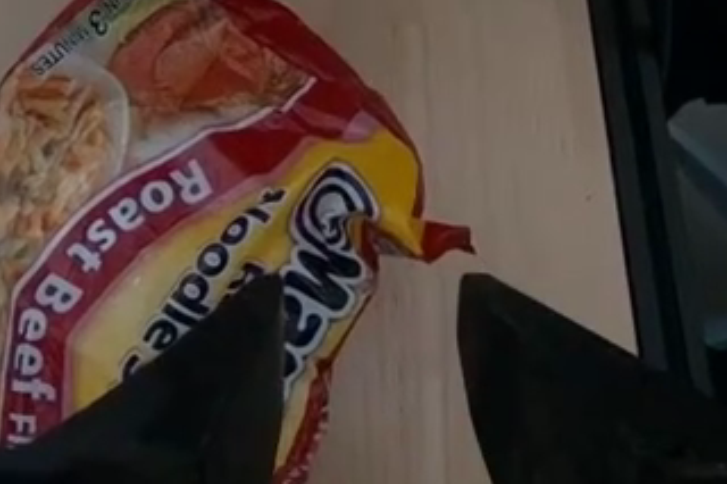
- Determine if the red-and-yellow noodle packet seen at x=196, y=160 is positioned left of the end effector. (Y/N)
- Y
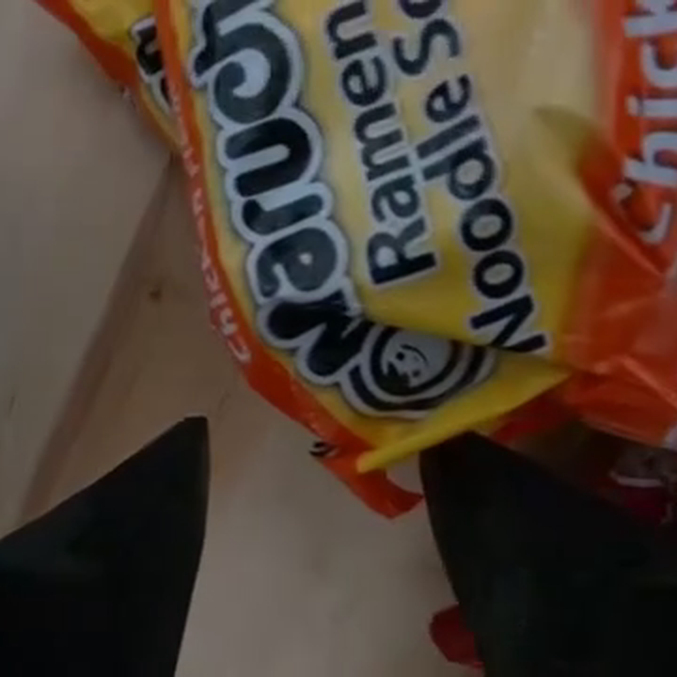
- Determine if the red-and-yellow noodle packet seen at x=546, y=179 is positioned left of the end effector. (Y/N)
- N
